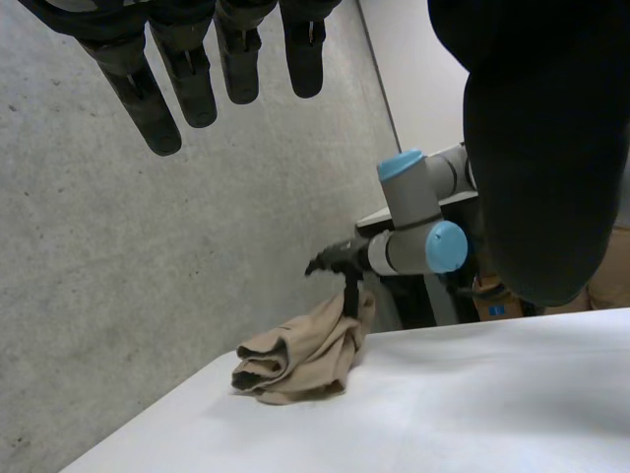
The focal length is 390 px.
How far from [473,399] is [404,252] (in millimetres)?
198

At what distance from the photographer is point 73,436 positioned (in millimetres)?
633

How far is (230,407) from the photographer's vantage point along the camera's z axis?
629 mm

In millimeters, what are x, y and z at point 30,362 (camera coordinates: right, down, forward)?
(-451, 193, 604)

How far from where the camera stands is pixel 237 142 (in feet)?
3.869

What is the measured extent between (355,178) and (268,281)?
93.4 centimetres

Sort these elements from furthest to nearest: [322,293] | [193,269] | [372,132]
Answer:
[372,132] > [322,293] > [193,269]

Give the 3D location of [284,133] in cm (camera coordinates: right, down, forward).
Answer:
(-11.5, -39.3, 142.9)

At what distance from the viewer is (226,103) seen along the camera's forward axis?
3.844ft

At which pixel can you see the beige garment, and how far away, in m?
(306,354), 0.617 m

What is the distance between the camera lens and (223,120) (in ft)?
3.747

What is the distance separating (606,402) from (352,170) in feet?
5.316

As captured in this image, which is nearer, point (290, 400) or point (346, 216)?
point (290, 400)

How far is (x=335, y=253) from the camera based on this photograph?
662mm

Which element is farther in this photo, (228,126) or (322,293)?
(322,293)

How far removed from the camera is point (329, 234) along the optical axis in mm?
1560

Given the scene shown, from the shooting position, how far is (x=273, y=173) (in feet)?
4.287

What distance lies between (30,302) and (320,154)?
1221mm
